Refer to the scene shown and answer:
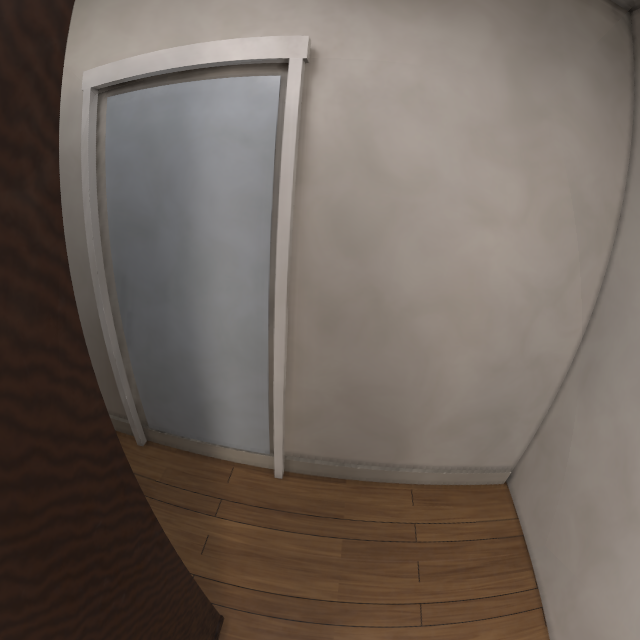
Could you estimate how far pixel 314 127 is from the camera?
45.41 inches

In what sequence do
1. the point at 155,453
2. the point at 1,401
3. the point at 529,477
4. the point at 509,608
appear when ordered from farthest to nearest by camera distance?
the point at 155,453 > the point at 529,477 > the point at 509,608 > the point at 1,401

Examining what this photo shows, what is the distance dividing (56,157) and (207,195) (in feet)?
3.544

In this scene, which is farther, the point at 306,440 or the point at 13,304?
the point at 306,440

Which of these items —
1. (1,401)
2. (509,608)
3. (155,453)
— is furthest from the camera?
(155,453)

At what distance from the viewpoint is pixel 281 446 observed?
1777mm

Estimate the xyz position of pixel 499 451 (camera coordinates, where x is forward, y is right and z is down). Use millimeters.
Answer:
(1793, 1140, 835)

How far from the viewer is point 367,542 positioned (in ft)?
5.062

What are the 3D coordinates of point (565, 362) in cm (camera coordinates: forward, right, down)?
(147.6, 134.8, 23.3)

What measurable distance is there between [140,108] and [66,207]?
0.714 m

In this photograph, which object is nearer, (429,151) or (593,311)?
(429,151)

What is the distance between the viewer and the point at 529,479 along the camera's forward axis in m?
1.639

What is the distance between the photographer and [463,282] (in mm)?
1365

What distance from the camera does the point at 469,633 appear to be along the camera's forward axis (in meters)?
0.997

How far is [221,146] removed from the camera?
119.6cm

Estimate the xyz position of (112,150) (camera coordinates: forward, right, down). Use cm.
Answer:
(121.8, -97.9, -79.9)

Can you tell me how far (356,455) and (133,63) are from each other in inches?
92.65

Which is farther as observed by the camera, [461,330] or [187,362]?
[187,362]

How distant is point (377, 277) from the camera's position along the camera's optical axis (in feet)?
4.595

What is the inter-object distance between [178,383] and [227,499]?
29.45 inches

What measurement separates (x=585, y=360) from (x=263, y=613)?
6.707 ft

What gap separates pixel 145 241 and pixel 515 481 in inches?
103.25

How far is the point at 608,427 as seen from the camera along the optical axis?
108.3 cm
